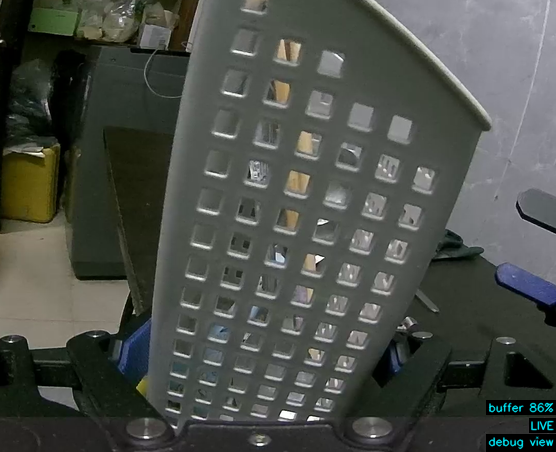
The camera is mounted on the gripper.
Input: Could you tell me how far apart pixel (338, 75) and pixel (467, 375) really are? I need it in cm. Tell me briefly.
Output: ~8.2cm
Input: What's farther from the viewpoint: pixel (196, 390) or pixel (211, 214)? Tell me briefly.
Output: My answer is pixel (196, 390).
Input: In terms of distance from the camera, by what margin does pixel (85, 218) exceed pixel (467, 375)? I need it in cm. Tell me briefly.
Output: By about 113.5cm.
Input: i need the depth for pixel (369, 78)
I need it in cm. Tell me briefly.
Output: Close to 7.7cm.
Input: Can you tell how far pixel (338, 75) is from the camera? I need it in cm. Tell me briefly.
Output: The depth is 7.7cm.
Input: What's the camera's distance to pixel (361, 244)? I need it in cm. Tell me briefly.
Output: Somewhere near 9.4cm.
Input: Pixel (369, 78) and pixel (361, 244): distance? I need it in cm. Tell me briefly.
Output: Somewhere around 4.0cm.
